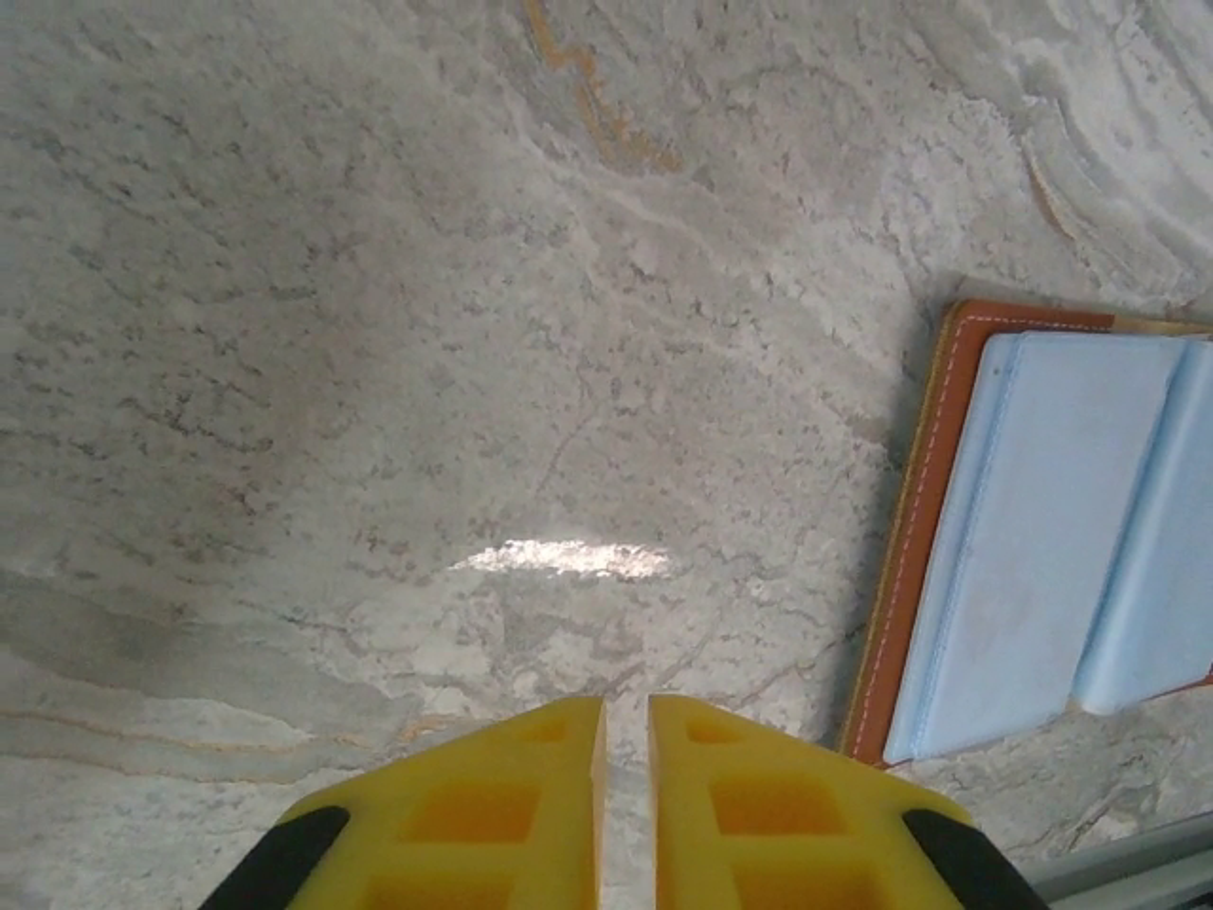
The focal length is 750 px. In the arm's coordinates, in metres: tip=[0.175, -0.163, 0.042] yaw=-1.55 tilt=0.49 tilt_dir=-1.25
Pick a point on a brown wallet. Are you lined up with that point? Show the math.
Brown wallet: pixel (975, 321)
Spot straight below the gripper: (533, 616)
Error right in the picture ≈ 0.083 m
Error up in the picture ≈ 0.044 m
Picture right, in the arm's axes = (cos(yaw), sin(yaw)) = (cos(-1.55), sin(-1.55)) = (0.021, -1.000)
Picture up, in the arm's axes = (-sin(yaw), cos(yaw)) = (1.000, 0.021)
Move = error right × picture right + error up × picture up = 0.083 × (0.021, -1.000) + 0.044 × (1.000, 0.021) = (0.046, -0.082) m
Goal = tip + move = (0.175, -0.163) + (0.046, -0.082) = (0.221, -0.245) m
Distance to move = √(0.046² + (-0.082)²) = 0.094 m
Lined up (within 0.02 m)? 0.094 ≥ 0.02, so no
